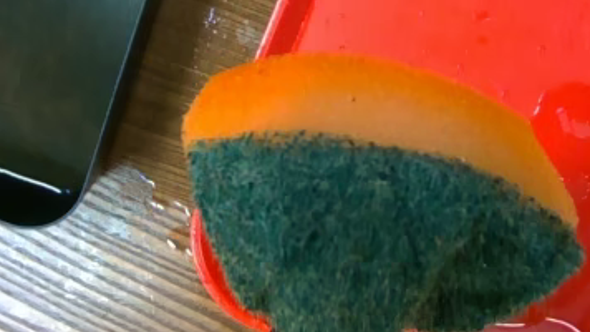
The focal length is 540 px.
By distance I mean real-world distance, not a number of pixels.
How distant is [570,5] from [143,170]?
0.721ft

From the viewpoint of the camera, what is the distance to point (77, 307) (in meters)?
0.287

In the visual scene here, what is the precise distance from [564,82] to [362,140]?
22.2cm

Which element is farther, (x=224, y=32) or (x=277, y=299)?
(x=224, y=32)

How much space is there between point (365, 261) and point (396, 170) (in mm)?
12

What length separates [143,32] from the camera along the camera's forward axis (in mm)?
247

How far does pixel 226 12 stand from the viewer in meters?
0.252

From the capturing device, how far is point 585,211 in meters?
0.259

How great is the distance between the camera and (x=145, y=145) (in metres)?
0.267

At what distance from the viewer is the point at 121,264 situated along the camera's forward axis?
0.281 m

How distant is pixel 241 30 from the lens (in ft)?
0.831

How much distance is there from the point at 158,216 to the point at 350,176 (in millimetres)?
223

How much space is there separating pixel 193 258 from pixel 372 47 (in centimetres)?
13.7

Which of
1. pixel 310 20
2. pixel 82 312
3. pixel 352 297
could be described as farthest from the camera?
pixel 82 312

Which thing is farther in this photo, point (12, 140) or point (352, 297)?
point (12, 140)

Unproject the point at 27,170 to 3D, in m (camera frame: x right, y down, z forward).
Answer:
(-0.127, 0.002, 0.268)

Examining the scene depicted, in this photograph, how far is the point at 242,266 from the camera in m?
0.073

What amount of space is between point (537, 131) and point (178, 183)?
17.8cm

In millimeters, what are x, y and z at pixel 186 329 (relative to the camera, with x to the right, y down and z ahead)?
(-55, 83, 286)

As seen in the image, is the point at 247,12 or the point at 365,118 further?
the point at 247,12

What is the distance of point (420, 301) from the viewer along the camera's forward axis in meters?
0.071

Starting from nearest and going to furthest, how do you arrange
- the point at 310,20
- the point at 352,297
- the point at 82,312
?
the point at 352,297 < the point at 310,20 < the point at 82,312

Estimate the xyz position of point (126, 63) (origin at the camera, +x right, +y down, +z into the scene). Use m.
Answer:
(-0.073, -0.045, 0.240)
